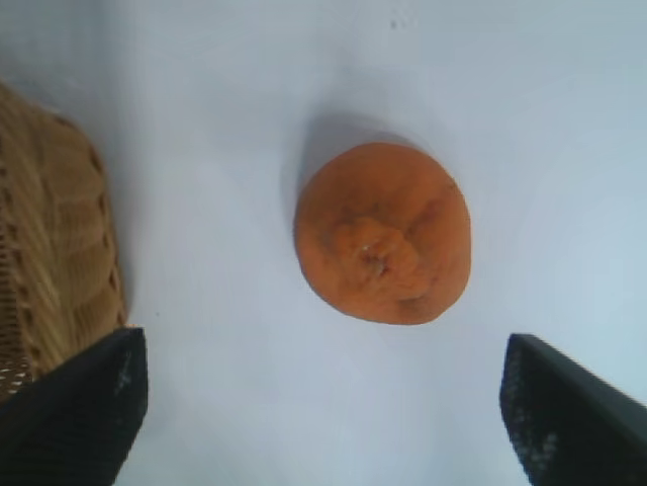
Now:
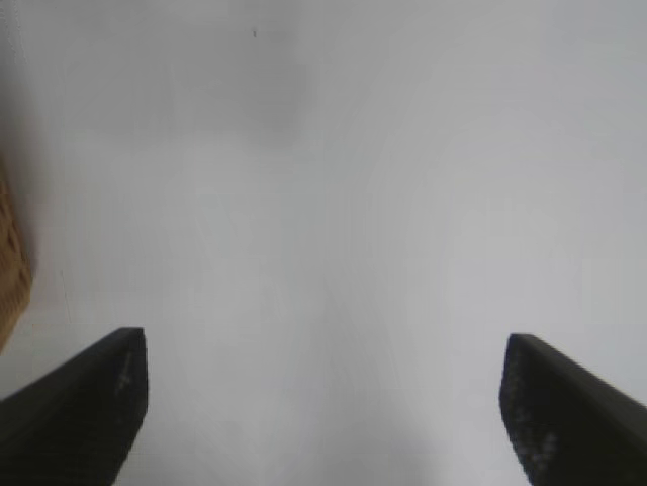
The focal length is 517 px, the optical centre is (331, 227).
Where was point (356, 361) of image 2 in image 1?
[478, 443]
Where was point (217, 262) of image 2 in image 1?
[331, 320]
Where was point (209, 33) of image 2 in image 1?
[346, 74]
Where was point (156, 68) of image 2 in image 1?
[284, 110]
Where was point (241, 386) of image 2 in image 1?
[345, 454]
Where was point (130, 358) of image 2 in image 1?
on the gripper
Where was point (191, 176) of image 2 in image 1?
hidden
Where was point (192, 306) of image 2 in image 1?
[299, 364]
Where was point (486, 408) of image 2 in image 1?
out of view
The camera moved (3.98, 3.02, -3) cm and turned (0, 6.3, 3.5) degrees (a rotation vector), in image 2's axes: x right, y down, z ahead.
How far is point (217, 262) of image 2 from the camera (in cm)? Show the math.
Match in image 1: (331, 320)
Lens distortion: small
Corrected for the turn = (331, 320) rotated by (0, -6.3, -3.5) degrees = (280, 322)
Shift in x = 280 − 217 = 63 px
Pixels from centre = 280 − 331 = -51 px
Depth = (focal length × move right − pixels from centre × move ahead) / shift = (517 × 3.98 − (-51) × (-3)) / 63 = (2057.66 − 153) / 63 = 1904.66 / 63 = 30.2 cm
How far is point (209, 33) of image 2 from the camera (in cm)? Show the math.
Match in image 1: (346, 74)
Lens distortion: small
Corrected for the turn = (346, 74) rotated by (0, -6.3, -3.5) degrees = (280, 75)
Shift in x = 280 − 209 = 71 px
Pixels from centre = 280 − 331 = -51 px
Depth = (focal length × move right − pixels from centre × move ahead) / shift = (517 × 3.98 − (-51) × (-3)) / 71 = (2057.66 − 153) / 71 = 1904.66 / 71 = 26.8 cm
